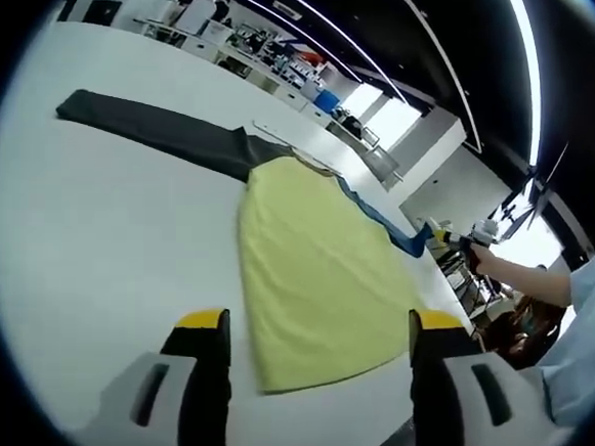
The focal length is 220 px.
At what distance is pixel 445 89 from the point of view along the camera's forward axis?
2.665m

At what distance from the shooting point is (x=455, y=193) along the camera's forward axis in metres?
3.856

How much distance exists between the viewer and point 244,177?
0.280 m

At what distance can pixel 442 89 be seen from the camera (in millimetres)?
2754

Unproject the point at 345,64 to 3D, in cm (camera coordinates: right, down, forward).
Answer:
(129.5, -464.8, 498.7)

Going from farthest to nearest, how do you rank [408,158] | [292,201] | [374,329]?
1. [408,158]
2. [292,201]
3. [374,329]

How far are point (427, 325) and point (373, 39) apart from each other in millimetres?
4841

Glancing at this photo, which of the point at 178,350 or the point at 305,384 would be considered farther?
the point at 305,384

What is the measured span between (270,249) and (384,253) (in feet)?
0.871

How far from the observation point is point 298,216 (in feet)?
0.955

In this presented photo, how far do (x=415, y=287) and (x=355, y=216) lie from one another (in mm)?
196

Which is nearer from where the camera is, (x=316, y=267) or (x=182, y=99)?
(x=316, y=267)

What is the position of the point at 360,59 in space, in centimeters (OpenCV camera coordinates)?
(158.1, -438.1, 438.1)

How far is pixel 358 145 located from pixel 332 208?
2.862 m

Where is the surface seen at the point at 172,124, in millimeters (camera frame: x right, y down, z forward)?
(-186, -142, 254)

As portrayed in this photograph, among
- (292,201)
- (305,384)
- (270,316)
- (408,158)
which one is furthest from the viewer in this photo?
(408,158)

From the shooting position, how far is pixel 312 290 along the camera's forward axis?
0.212 metres

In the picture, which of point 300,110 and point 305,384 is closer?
point 305,384

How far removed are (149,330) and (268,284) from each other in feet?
0.363

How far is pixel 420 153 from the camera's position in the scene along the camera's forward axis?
358.3 centimetres

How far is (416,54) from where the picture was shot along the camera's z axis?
2.425 metres

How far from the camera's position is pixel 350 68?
507.8 centimetres

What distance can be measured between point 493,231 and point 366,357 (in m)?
0.487
